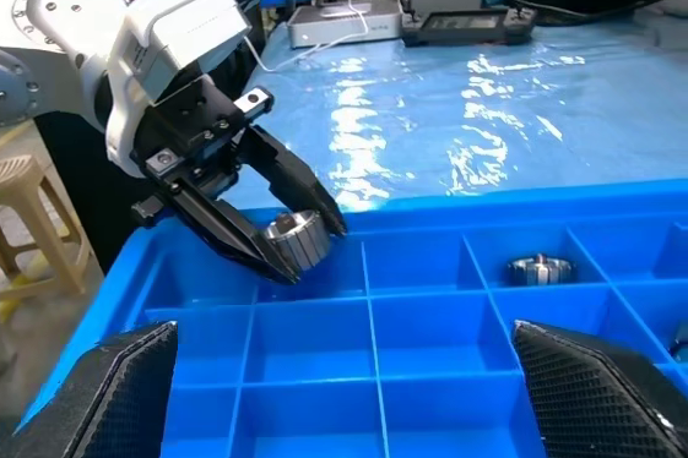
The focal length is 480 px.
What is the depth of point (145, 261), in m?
0.257
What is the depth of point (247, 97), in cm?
24.6
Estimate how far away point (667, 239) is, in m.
0.252
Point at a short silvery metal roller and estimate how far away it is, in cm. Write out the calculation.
Position in the image: (299, 235)
Endpoints: (281, 214), (324, 257)
Span in pixels = √((324 − 281)² + (257 − 214)²) = 61 px
Physical span ≈ 3.0 cm
Depth = focal length × physical span / span in pixels = 480 × 3.0 / 61 = 23.6 cm
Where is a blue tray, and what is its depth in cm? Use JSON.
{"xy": [351, 432], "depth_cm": 20.5}
